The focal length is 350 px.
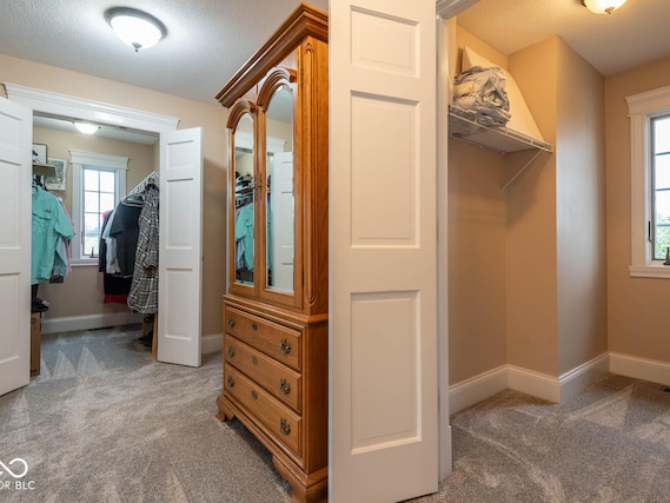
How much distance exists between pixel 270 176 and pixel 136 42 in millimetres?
1599

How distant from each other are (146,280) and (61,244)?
2.82 feet

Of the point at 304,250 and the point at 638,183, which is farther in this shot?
the point at 638,183

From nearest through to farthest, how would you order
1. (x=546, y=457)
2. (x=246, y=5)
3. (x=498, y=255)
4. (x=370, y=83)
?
(x=370, y=83)
(x=546, y=457)
(x=246, y=5)
(x=498, y=255)

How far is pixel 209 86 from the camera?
3.29 metres

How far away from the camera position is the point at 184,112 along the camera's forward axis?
3.56 m

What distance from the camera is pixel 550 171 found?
2393 mm

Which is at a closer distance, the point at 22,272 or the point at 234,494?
the point at 234,494

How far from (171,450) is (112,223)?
277 centimetres

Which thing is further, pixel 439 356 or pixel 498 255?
pixel 498 255

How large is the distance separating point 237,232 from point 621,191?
307 cm

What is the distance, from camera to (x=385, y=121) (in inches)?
55.4

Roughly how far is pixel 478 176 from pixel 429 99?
1162 millimetres

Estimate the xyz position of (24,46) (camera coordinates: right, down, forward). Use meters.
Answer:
(-2.30, -1.52, 2.63)

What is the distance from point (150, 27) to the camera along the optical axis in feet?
7.63

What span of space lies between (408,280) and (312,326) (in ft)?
1.41

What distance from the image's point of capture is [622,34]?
2400 millimetres

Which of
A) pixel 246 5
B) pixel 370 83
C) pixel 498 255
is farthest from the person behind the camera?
pixel 498 255

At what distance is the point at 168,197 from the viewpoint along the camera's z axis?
3266mm

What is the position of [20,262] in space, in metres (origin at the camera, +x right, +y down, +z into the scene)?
(-2.34, 0.08, 2.65)

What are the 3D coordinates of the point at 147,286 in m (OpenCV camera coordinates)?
(-1.78, 0.34, 3.38)

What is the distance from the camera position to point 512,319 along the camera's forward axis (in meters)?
2.61

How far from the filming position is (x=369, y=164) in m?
1.38
